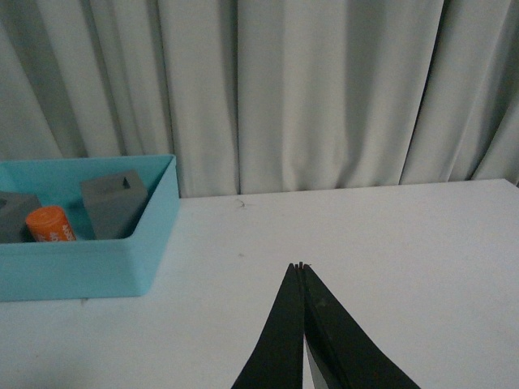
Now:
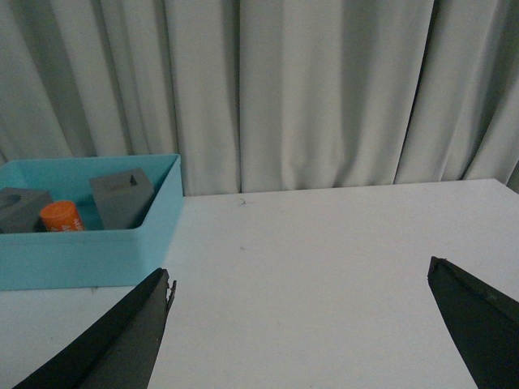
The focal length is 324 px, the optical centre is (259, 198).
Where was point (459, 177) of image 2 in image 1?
[468, 177]
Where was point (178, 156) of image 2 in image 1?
[173, 156]
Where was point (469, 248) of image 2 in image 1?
[481, 254]
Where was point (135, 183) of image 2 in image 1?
[127, 186]
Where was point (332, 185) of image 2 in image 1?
[335, 185]
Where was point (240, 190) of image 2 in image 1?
[239, 192]
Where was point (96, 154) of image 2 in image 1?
[86, 154]
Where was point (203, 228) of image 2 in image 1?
[200, 232]
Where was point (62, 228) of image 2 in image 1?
[50, 236]
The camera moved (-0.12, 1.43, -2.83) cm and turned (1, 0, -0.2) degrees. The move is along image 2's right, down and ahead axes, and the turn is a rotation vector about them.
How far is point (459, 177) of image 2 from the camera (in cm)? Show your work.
Match in image 1: (468, 177)
Lens distortion: small
Corrected for the turn = (468, 177) rotated by (-1, 0, 0.2) degrees = (468, 183)
Shift in x = 468 - 459 = 9 px, too small to triangulate
Estimated depth ≈ 69.2 cm
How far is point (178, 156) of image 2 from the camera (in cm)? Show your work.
Match in image 1: (173, 156)
Lens distortion: small
Corrected for the turn = (173, 156) rotated by (-1, 0, 0.2) degrees = (173, 161)
Shift in x = 173 - 178 = -5 px, too small to triangulate
Estimated depth ≈ 58.7 cm
